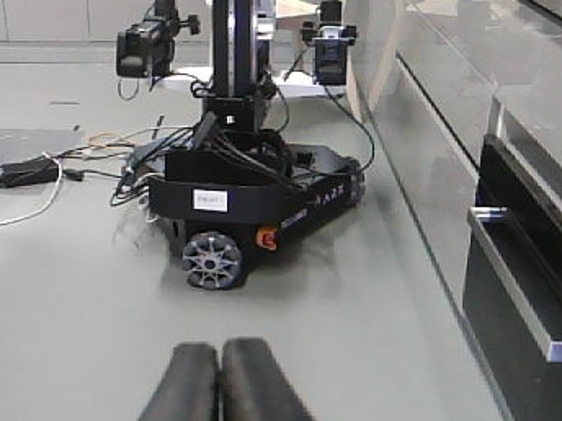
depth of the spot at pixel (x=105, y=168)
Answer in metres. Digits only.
2.66
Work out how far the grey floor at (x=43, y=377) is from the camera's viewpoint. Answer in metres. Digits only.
1.61
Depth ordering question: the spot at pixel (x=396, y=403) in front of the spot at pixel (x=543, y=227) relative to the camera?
no
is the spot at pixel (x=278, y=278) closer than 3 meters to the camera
yes
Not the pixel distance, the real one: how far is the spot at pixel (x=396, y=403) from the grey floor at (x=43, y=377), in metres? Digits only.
0.70
